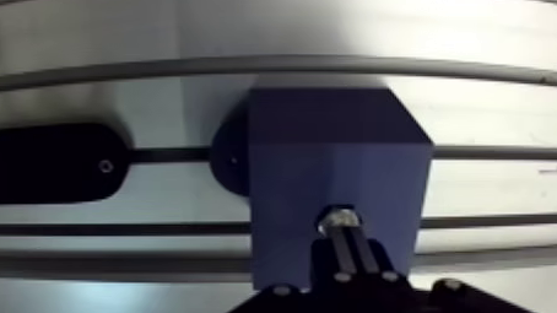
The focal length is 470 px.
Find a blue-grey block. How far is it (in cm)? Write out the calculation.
Location: (340, 142)
Edge pixels: (249, 188), (425, 185)
Apparent size = √((425 − 249)² + (188 − 185)²) = 176 px
Actual size ≈ 7.3 cm
Depth = focal length × actual size / apparent size = 470 × 7.3 / 176 = 19.5 cm
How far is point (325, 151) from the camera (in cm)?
18.1
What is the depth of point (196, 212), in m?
0.28
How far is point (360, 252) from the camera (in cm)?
15.5
